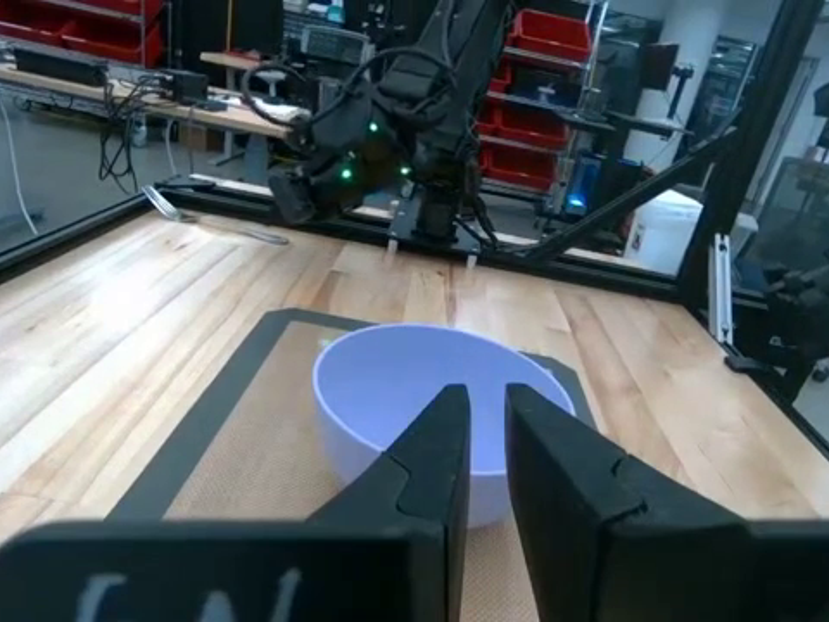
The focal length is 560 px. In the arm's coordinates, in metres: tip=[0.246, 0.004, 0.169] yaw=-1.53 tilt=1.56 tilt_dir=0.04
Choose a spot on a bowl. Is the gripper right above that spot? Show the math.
Bowl: at (391, 363)
Where the gripper would land: below the picture
Error right in the picture ≈ -0.022 m
Error up in the picture ≈ 0.241 m
Picture right, in the arm's axes = (cos(yaw), sin(yaw)) = (cos(-1.53), sin(-1.53)) = (0.041, -0.999)
Picture up, in the arm's axes = (-sin(yaw), cos(yaw)) = (0.999, 0.041)
Move = error right × picture right + error up × picture up = -0.022 × (0.041, -0.999) + 0.241 × (0.999, 0.041) = (0.240, 0.032) m
New position = tip + move = (0.246, 0.004) + (0.240, 0.032) = (0.486, 0.036) m
Distance to move = √(0.240² + 0.032²) = 0.242 m
Lined up (within 0.02 m)? 0.242 ≥ 0.02, so no
